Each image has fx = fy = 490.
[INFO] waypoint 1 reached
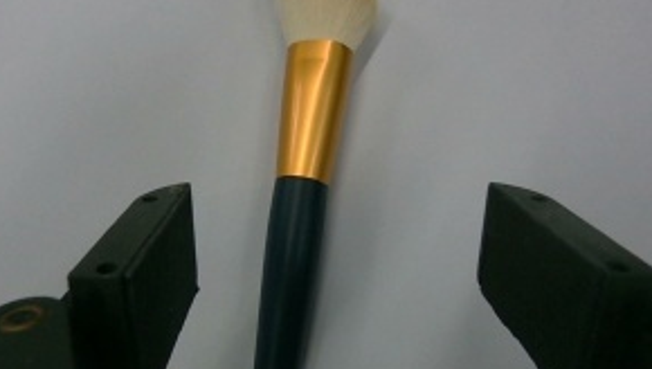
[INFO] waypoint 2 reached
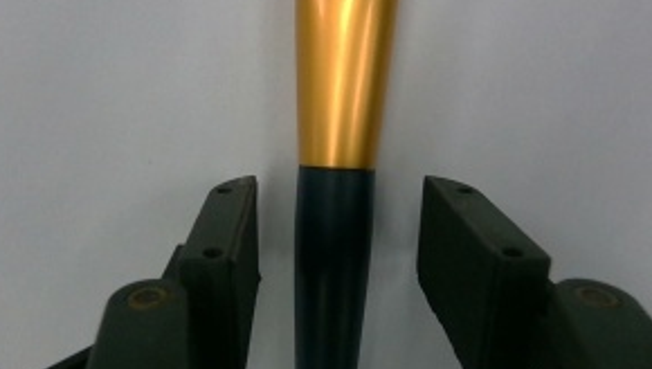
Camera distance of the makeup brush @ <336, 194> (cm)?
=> 9.1
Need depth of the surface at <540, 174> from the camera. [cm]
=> 12.1
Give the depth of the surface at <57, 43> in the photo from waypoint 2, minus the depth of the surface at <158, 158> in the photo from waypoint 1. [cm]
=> -5.4
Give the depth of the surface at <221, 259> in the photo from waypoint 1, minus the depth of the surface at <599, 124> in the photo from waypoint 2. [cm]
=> 3.9
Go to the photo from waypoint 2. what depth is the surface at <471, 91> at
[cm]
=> 11.8
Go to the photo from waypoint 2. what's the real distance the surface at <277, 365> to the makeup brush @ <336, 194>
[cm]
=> 5.7
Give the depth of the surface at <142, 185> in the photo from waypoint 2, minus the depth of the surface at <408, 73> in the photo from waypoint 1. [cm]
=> -5.8
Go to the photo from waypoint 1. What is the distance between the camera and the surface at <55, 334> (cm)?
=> 6.1
